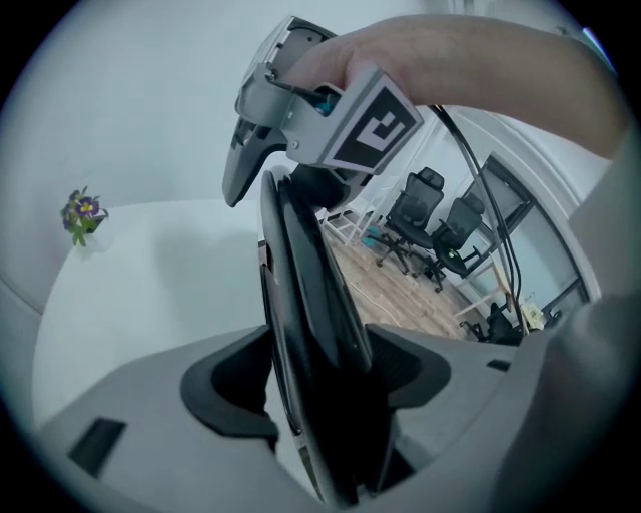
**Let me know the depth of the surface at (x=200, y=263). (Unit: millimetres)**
The surface at (x=200, y=263) sits about 258 mm away.

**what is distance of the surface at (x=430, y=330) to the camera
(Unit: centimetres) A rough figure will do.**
Roughly 122 cm.

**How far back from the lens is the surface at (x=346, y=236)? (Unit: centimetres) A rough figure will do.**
Depth: 177 cm.

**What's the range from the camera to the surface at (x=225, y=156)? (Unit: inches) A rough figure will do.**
24 in or so.

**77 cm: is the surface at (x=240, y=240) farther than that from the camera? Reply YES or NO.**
NO

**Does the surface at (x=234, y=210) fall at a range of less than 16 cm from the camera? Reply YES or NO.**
NO

